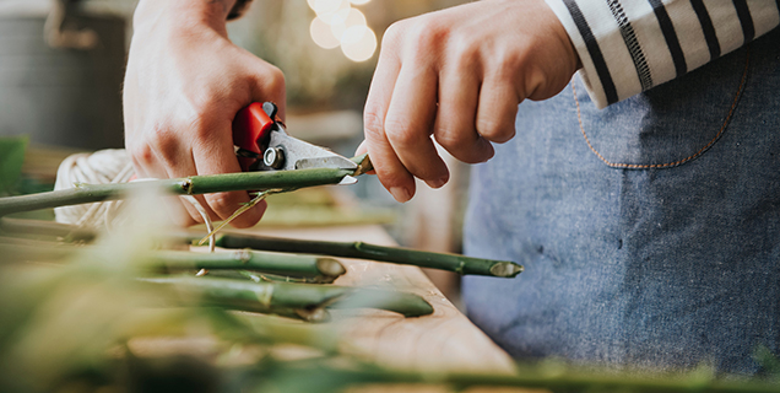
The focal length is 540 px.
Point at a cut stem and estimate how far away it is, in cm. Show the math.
Position in the image: (377, 253)
Edges: (217, 238), (521, 270)
Apparent size = sqrt((521 - 217)**2 + (270 - 238)**2) = 306 px
True size ~ 15.5 cm
Distance from the camera = focal length * true size / apparent size = 540 * 15.5 / 306 = 27.4 cm
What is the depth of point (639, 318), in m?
0.33
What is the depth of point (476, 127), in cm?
25.4
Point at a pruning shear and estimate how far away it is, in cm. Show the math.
Position in the image: (277, 144)
Edges: (233, 127), (353, 170)
Apparent size = sqrt((353 - 233)**2 + (170 - 127)**2) = 127 px
True size ~ 7.2 cm
Distance from the camera = focal length * true size / apparent size = 540 * 7.2 / 127 = 30.6 cm
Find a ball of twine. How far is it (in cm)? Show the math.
Position in the image: (104, 175)
Edges: (57, 176), (210, 219)
Apparent size = sqrt((210 - 57)**2 + (219 - 176)**2) = 159 px
True size ~ 10.0 cm
Distance from the camera = focal length * true size / apparent size = 540 * 10.0 / 159 = 34.0 cm
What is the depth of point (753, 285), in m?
0.31
